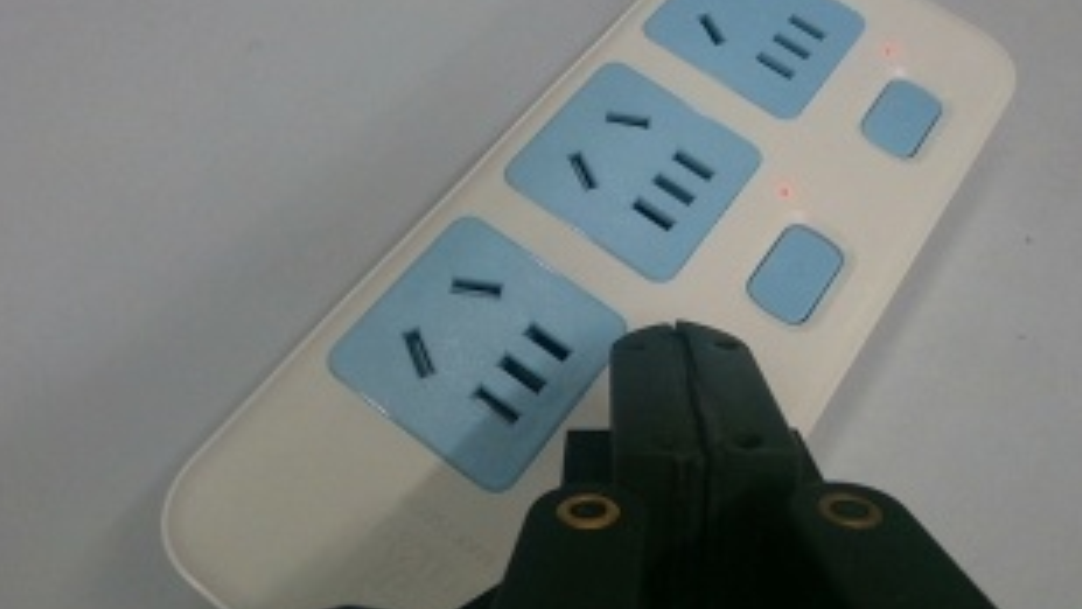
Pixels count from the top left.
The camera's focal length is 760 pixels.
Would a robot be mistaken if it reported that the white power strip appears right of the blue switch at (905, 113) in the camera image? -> Yes
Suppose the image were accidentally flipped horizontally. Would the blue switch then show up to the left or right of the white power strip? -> Left
